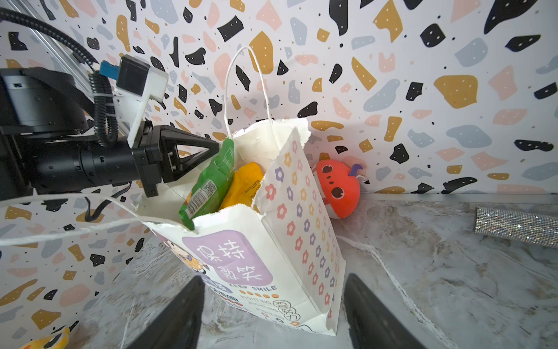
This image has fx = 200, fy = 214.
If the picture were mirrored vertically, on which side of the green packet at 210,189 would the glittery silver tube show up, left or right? right
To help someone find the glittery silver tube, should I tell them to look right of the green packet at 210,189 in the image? yes
